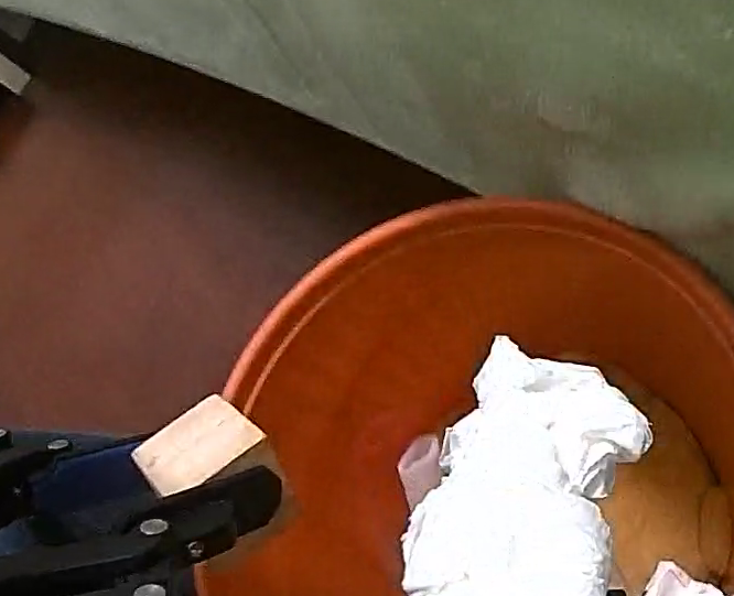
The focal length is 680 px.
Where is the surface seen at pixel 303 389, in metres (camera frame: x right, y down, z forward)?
(-0.030, 0.042, 0.314)

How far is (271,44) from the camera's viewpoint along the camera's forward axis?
12.45 inches

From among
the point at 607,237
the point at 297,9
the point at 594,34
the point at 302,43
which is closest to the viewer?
the point at 594,34

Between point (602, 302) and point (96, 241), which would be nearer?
point (602, 302)

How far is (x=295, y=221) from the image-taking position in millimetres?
722

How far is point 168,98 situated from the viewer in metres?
0.98

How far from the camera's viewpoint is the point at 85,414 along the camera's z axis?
79.6 cm

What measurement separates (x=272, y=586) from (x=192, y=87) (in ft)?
2.71

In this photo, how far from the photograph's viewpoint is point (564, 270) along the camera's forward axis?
0.28m

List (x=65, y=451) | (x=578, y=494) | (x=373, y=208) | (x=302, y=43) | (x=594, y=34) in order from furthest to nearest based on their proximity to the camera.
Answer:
(x=373, y=208) > (x=302, y=43) > (x=65, y=451) > (x=594, y=34) > (x=578, y=494)

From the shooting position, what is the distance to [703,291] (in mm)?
206

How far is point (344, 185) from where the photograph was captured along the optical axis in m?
0.70

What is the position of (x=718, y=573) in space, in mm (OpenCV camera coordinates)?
(180, 139, 296)

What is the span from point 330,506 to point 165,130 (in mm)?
747

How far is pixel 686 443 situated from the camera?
32.4 cm

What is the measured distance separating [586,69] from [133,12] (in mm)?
376

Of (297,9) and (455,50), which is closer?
(455,50)

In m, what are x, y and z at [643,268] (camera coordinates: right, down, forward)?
(0.098, -0.013, 0.231)

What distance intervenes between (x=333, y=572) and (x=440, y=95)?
0.772 feet

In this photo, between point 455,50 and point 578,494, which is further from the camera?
point 455,50

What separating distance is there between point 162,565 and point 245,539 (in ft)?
0.16

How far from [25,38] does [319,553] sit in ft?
5.51

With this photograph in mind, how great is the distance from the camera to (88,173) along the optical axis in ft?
3.34
